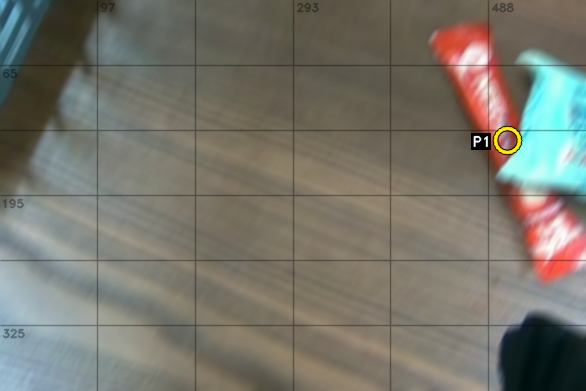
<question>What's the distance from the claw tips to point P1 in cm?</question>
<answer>27.1 cm</answer>
